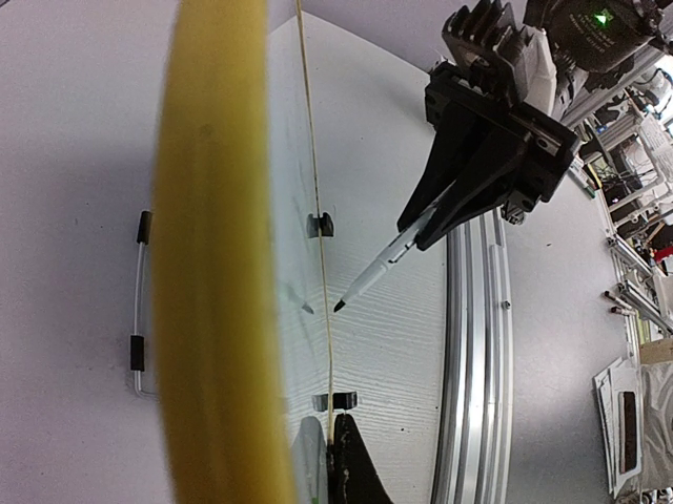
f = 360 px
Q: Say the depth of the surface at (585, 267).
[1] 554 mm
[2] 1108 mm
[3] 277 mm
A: 1
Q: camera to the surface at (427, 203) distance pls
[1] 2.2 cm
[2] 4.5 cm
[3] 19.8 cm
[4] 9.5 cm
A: 3
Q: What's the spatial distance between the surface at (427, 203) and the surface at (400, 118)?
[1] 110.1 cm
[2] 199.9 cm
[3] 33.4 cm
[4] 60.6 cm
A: 3
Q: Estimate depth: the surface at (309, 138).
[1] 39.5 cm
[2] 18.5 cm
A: 1
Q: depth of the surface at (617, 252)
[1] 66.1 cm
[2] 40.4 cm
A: 1
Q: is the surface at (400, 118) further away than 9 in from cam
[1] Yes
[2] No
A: 1
